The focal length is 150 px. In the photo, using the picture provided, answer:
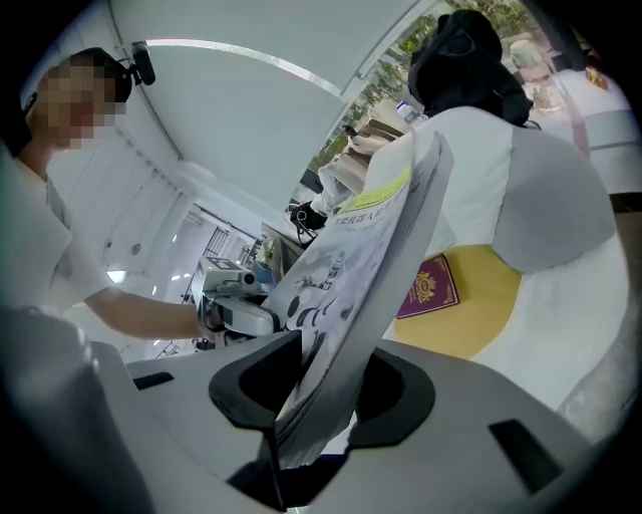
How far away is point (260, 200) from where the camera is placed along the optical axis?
1950mm

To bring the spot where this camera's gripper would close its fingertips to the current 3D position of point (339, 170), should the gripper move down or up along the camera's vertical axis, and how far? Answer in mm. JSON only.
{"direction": "up", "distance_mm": 451}

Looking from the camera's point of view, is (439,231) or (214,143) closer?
(439,231)

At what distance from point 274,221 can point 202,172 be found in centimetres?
131.8

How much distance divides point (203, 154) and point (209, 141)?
41.6 centimetres

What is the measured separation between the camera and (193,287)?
0.210 meters

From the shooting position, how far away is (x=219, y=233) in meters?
6.585

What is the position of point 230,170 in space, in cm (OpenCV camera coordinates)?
(-106.0, -103.8, 143.6)

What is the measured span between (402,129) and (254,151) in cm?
107.2

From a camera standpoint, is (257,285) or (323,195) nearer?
(257,285)

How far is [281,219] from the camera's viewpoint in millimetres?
2071

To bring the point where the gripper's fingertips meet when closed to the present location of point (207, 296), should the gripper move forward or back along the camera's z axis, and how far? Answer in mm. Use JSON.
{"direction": "forward", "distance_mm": 71}

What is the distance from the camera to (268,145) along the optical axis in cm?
89.3

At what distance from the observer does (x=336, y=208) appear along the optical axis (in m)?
0.840

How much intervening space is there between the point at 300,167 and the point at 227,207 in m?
1.910

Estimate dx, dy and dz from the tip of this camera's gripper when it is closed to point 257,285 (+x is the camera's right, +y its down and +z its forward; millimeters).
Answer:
(-104, -10, 139)

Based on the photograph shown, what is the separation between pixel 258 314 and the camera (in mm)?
146

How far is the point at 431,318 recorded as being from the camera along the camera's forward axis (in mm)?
398

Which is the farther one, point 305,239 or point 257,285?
point 305,239

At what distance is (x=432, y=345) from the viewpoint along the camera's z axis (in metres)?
0.369

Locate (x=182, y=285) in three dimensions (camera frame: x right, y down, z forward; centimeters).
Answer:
(-666.9, 119.1, 564.2)

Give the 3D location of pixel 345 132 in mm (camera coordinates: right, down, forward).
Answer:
(99, -553, 536)

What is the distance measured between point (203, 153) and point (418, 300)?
2282 mm

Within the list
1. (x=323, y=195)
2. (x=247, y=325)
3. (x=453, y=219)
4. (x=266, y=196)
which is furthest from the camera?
(x=266, y=196)

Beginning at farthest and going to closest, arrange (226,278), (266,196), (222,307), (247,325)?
(266,196) → (226,278) → (222,307) → (247,325)

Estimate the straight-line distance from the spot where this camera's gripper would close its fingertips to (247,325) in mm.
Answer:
88

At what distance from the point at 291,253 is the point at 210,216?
7393mm
